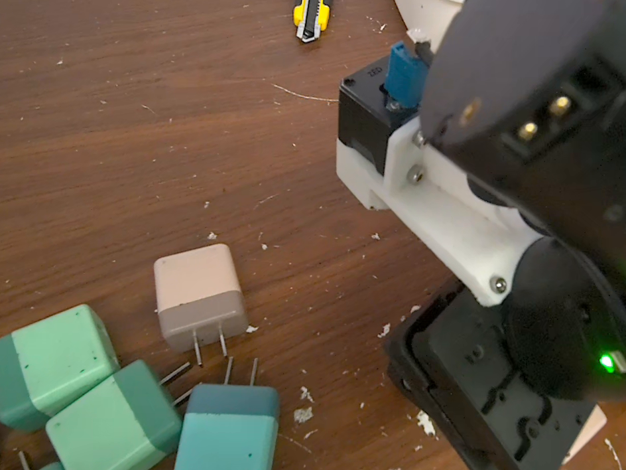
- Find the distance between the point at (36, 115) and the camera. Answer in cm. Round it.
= 36
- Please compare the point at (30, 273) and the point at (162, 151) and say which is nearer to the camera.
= point at (30, 273)
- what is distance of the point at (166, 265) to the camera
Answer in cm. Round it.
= 27
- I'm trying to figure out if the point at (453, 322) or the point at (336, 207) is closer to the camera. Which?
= point at (453, 322)
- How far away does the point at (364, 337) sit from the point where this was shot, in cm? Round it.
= 27
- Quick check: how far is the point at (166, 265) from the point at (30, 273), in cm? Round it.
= 8
